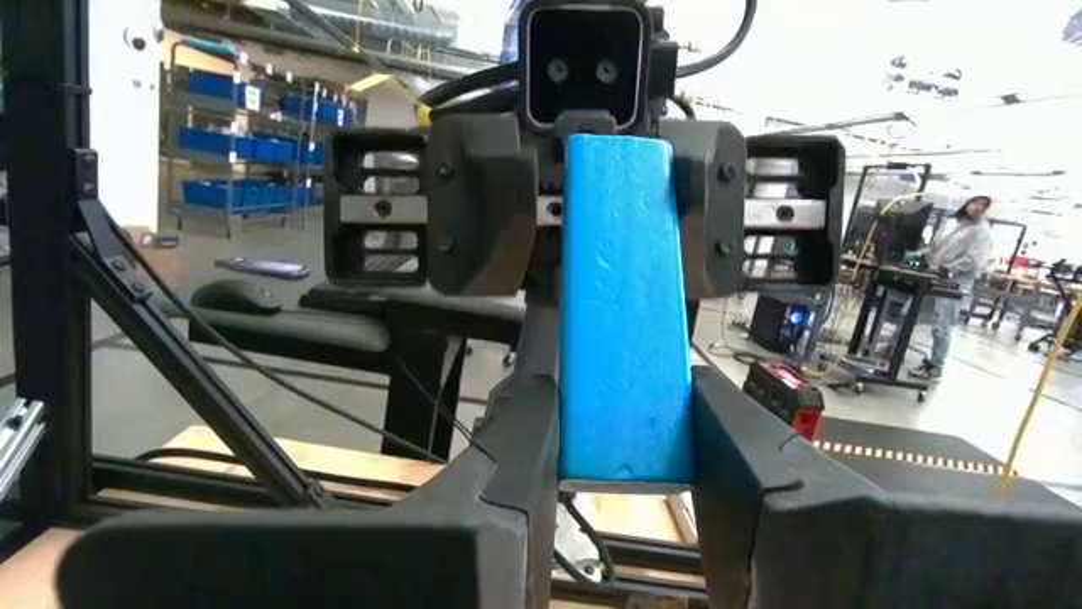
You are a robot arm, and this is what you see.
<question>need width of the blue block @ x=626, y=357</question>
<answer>2.3 centimeters</answer>
